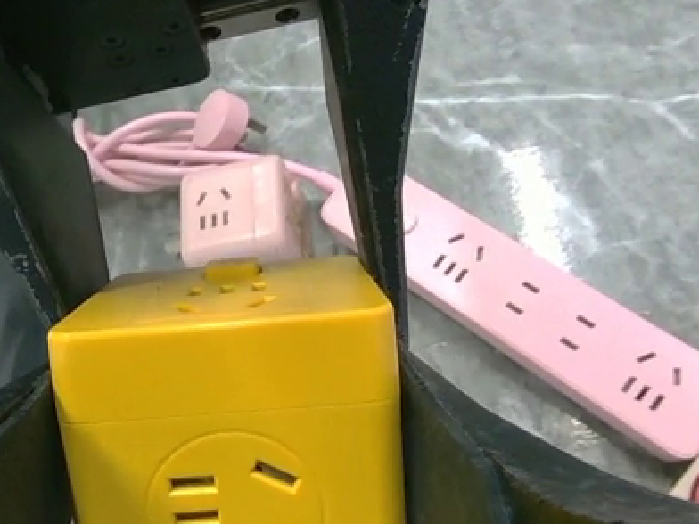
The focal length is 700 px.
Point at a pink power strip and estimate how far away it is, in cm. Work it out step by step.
Position in the image: (626, 369)
Endpoints: (525, 366), (577, 281)
Size in pixels = sqrt((577 - 525)^2 + (366 - 281)^2) = 100 px
Physical size ≈ 4.6 cm
Distance = focal length * physical size / size in pixels = 700 * 4.6 / 100 = 32.2 cm
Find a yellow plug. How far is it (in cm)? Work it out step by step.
Position in the image: (225, 391)
Endpoints: (68, 462), (400, 437)
Size in pixels = sqrt((400 - 68)^2 + (462 - 437)^2) = 333 px
Physical size ≈ 5.6 cm
Distance = focal length * physical size / size in pixels = 700 * 5.6 / 333 = 11.8 cm
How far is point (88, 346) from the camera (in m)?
0.115
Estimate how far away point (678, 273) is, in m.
0.334
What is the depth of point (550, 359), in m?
0.311
